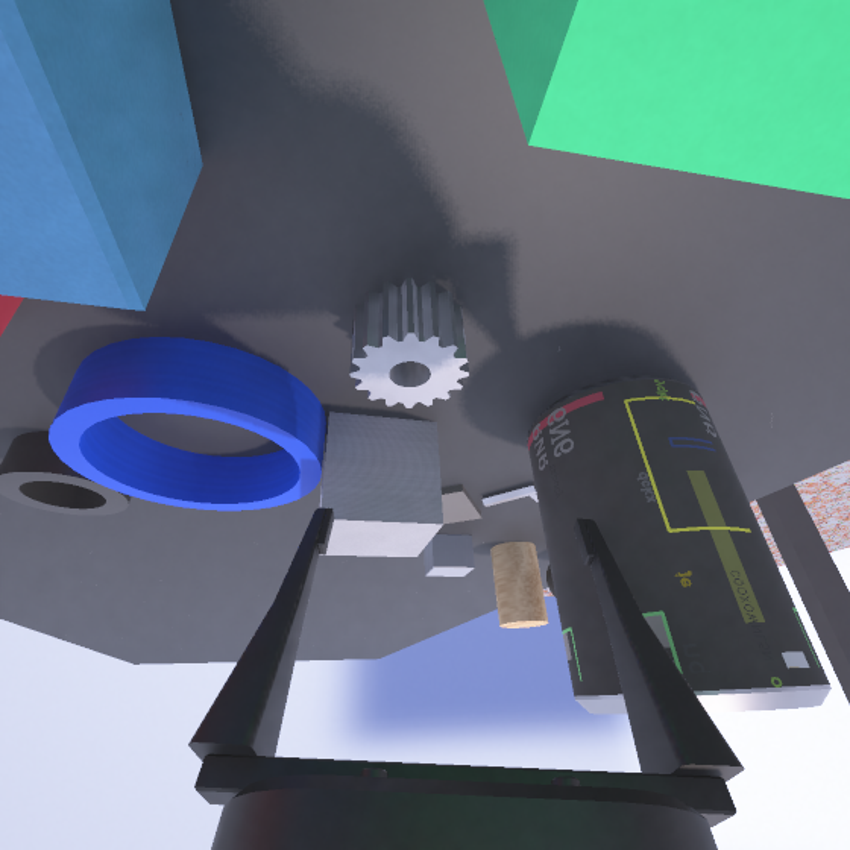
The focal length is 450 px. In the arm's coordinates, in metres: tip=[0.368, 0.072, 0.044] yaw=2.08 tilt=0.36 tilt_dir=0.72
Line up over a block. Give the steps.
Block: at (381, 484)
Going straight down, the gripper lands at: (443, 386)
Gap right in the image ≈ -0.026 m
Gap up in the image ≈ -0.021 m
Image right, in the arm's axes = (cos(yaw), sin(yaw)) = (cos(2.08), sin(2.08)) = (-0.487, 0.873)
Image up, in the arm's axes = (-sin(yaw), cos(yaw)) = (-0.873, -0.487)
Move = gap right * image right + gap up * image up = -0.026 * (-0.487, 0.873) + (-0.021) * (-0.873, -0.487) = (0.031, -0.012) m
Target = tip + move = (0.368, 0.072) + (0.031, -0.012) = (0.399, 0.060) m
Length of the move = sqrt(0.031^2 + (-0.012)^2) = 0.033 m
Lined up before the move (within 0.02 m)? 0.033 >= 0.02, so no
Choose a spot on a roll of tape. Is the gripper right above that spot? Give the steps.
Roll of tape: at (190, 390)
Going straight down, the gripper lands at: (443, 386)
Gap right in the image ≈ -0.081 m
Gap up in the image ≈ 0.028 m
Image right, in the arm's axes = (cos(yaw), sin(yaw)) = (cos(2.08), sin(2.08)) = (-0.487, 0.873)
Image up, in the arm's axes = (-sin(yaw), cos(yaw)) = (-0.873, -0.487)
Move = gap right * image right + gap up * image up = -0.081 * (-0.487, 0.873) + 0.028 * (-0.873, -0.487) = (0.015, -0.084) m
Target = tip + move = (0.368, 0.072) + (0.015, -0.084) = (0.383, -0.012) m
Length of the move = sqrt(0.015^2 + (-0.084)^2) = 0.085 m
Lined up (within 0.02 m)? 0.085 >= 0.02, so no
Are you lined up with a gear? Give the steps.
Gear: at (409, 337)
Going straight down, the gripper lands at: (443, 386)
Gap right in the image ≈ -0.014 m
Gap up in the image ≈ 0.051 m
Image right, in the arm's axes = (cos(yaw), sin(yaw)) = (cos(2.08), sin(2.08)) = (-0.487, 0.873)
Image up, in the arm's axes = (-sin(yaw), cos(yaw)) = (-0.873, -0.487)
Move = gap right * image right + gap up * image up = -0.014 * (-0.487, 0.873) + 0.051 * (-0.873, -0.487) = (-0.038, -0.037) m
Target = tip + move = (0.368, 0.072) + (-0.038, -0.037) = (0.330, 0.035) m
Length of the move = sqrt((-0.038)^2 + (-0.037)^2) = 0.053 m
Lined up (within 0.02 m)? 0.053 >= 0.02, so no
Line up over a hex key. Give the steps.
Hex key: at (510, 494)
Going straight down, the gripper lands at: (443, 386)
Gap right in the image ≈ 0.044 m
Gap up in the image ≈ -0.100 m
Image right, in the arm's axes = (cos(yaw), sin(yaw)) = (cos(2.08), sin(2.08)) = (-0.487, 0.873)
Image up, in the arm's axes = (-sin(yaw), cos(yaw)) = (-0.873, -0.487)
Move = gap right * image right + gap up * image up = 0.044 * (-0.487, 0.873) + (-0.100) * (-0.873, -0.487) = (0.066, 0.087) m
Target = tip + move = (0.368, 0.072) + (0.066, 0.087) = (0.434, 0.159) m
Length of the move = sqrt(0.066^2 + 0.087^2) = 0.109 m
Lined up before the move (within 0.02 m)? 0.109 >= 0.02, so no
